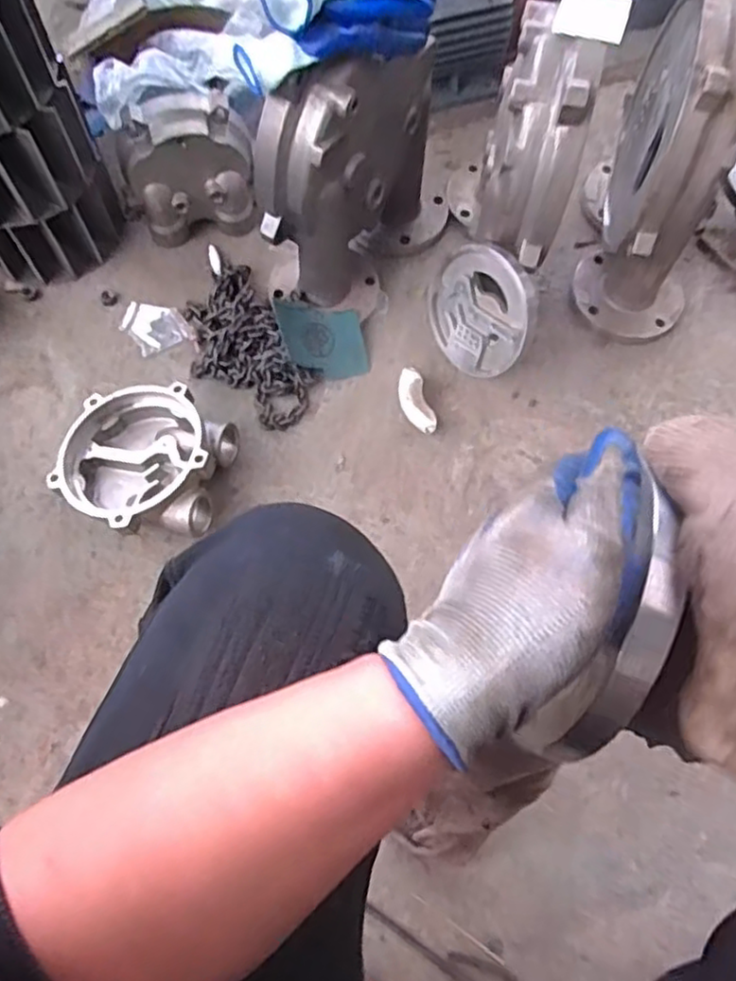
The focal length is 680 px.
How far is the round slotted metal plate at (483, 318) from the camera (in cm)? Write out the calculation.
Edges: (482, 243), (482, 378)
Physical span ≈ 19.2 cm
Span in the image = 378 − 243 = 135 px
Distance = focal length × physical span / span in the image = 680 × 19.2 / 135 = 96.7 cm
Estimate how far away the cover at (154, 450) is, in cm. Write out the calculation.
Edges: (56, 454), (238, 454)
Physical span ≈ 24.4 cm
Span in the image = 238 − 56 = 182 px
Distance = focal length × physical span / span in the image = 680 × 24.4 / 182 = 91.2 cm
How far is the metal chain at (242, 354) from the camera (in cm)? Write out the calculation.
Edges: (213, 275), (299, 421)
Physical span ≈ 25.4 cm
Span in the image = √((299 − 213)² + (421 − 275)²) = 169 px
Distance = focal length × physical span / span in the image = 680 × 25.4 / 169 = 102.2 cm
